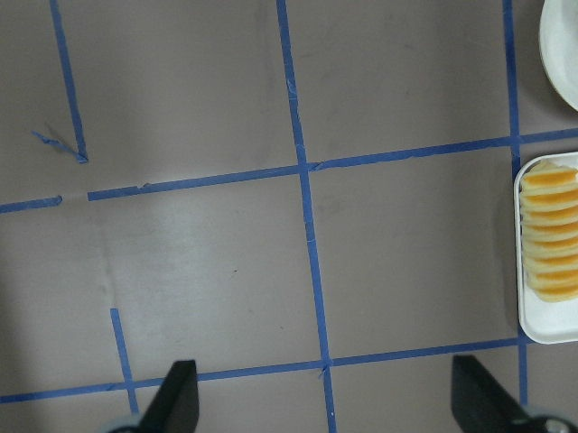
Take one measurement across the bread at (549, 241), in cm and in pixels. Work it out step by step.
Physical span: about 15.1 cm
Edges: (549, 162), (549, 300)
Span in the image = 300 - 162 = 138 px
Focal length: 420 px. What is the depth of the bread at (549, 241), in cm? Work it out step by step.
Depth = focal length * physical span / span in the image = 420 * 15.1 / 138 = 46.0 cm
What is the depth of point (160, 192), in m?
0.482
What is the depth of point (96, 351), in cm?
51.5
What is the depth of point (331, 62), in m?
0.456
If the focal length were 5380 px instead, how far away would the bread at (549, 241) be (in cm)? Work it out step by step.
Depth = focal length * physical span / span in the image = 5380 * 15.1 / 138 = 588.7 cm
